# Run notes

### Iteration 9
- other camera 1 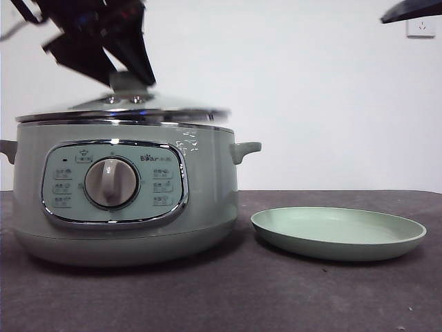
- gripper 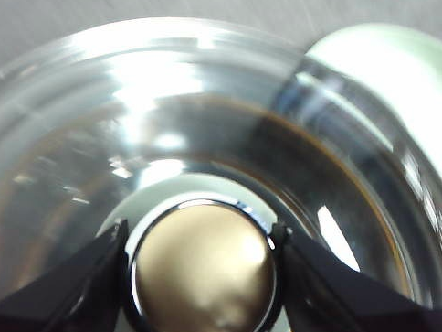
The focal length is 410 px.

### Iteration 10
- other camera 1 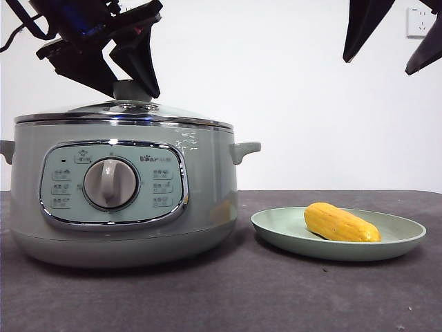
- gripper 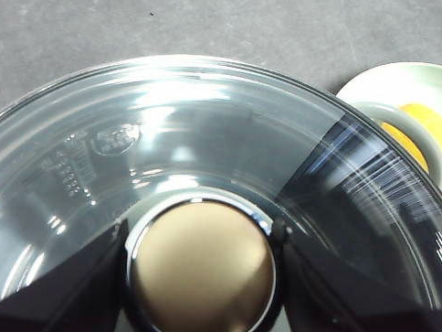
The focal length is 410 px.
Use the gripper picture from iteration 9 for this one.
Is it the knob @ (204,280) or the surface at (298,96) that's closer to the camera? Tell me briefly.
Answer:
The knob @ (204,280), I think.
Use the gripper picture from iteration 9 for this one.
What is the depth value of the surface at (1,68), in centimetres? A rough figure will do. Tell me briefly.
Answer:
36 cm, roughly.
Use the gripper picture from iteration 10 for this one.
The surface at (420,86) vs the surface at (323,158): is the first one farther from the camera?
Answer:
yep
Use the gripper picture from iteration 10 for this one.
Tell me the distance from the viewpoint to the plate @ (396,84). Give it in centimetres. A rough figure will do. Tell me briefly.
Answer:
Approximately 39 cm.
